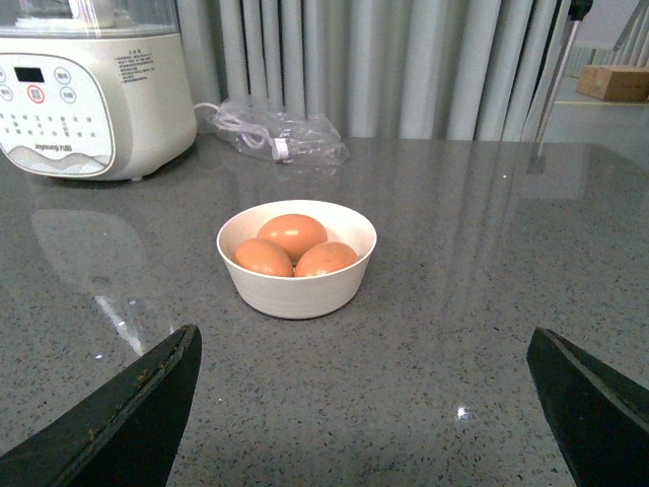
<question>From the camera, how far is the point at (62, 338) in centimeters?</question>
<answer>27.6 centimetres.</answer>
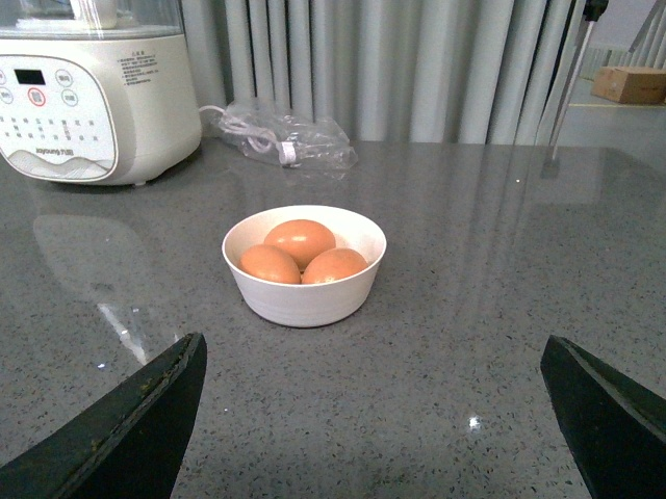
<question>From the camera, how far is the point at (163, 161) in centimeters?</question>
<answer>51.8 centimetres.</answer>
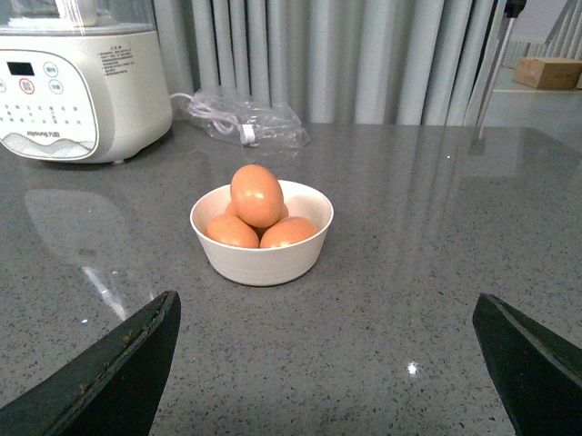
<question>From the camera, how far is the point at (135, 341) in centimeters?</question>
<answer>7.7 centimetres.</answer>
